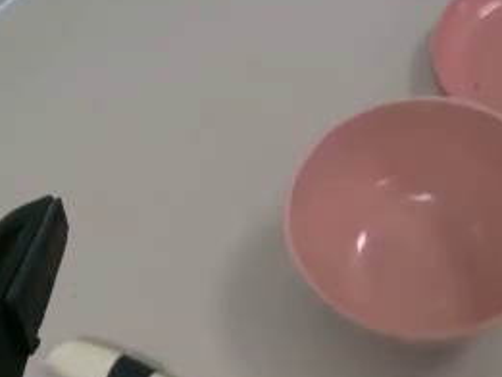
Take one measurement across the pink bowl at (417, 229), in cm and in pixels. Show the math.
Physical span ≈ 14.4 cm
Opposite edges: (404, 337), (435, 98)
Apparent span = sqrt((435 - 404)^2 + (337 - 98)^2) = 241 px
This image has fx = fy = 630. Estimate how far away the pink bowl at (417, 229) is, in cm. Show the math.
Depth = focal length * physical span / apparent span = 630 * 14.4 / 241 = 37.6 cm
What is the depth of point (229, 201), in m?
0.459
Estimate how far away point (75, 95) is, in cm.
54.1
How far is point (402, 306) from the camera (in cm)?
39.1
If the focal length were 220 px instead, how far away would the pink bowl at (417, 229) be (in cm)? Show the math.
Depth = focal length * physical span / apparent span = 220 * 14.4 / 241 = 13.1 cm
